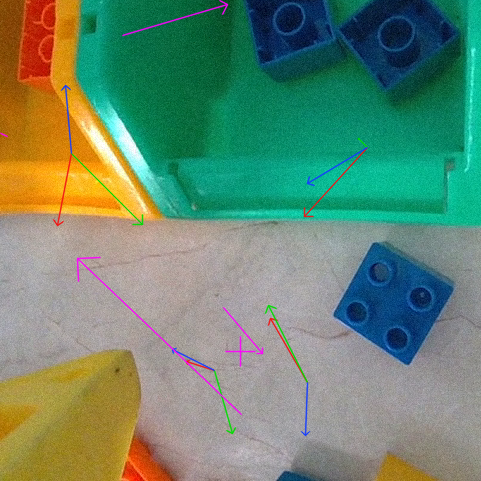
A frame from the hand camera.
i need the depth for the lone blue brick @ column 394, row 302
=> 16.4 centimeters
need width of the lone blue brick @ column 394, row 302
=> 3.1 centimeters
